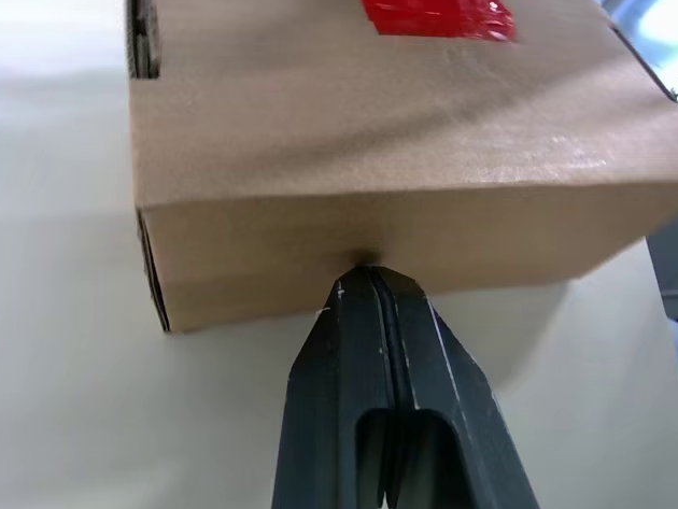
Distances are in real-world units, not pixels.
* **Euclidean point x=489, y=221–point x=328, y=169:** 0.040 m.
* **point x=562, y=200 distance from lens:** 0.091 m.
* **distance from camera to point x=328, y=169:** 0.072 m.
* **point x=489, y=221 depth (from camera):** 0.091 m.
